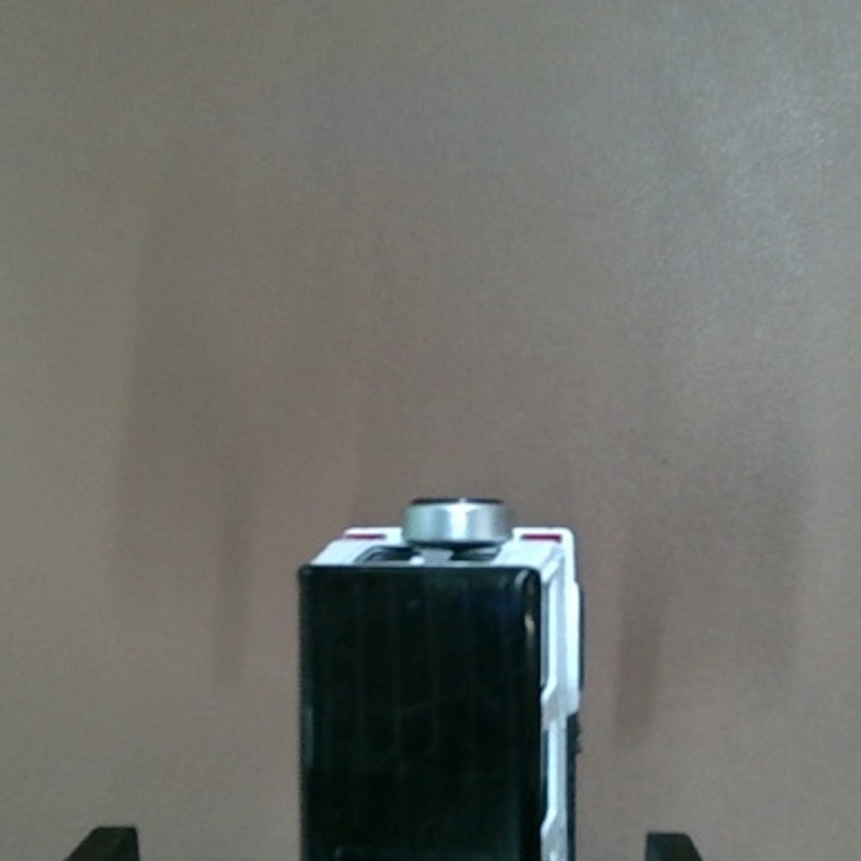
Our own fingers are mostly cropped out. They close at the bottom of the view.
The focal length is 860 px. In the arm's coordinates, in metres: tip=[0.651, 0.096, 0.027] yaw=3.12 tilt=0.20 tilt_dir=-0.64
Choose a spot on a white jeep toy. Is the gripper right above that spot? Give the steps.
White jeep toy: pixel (448, 782)
Going straight down, the gripper lands at: (400, 850)
Offset right in the image ≈ 0.015 m
Offset up in the image ≈ 0.022 m
Image right, in the arm's axes = (cos(yaw), sin(yaw)) = (cos(3.12), sin(3.12)) = (-1.000, 0.022)
Image up, in the arm's axes = (-sin(yaw), cos(yaw)) = (-0.022, -1.000)
Move = offset right · image right + offset up · image up = 0.015 · (-1.000, 0.022) + 0.022 · (-0.022, -1.000) = (-0.015, -0.022) m
New position = tip + move = (0.651, 0.096) + (-0.015, -0.022) = (0.636, 0.074) m
Length of the move = √((-0.015)² + (-0.022)²) = 0.027 m
Lined up (within 0.02 m)? 0.027 ≥ 0.02, so no
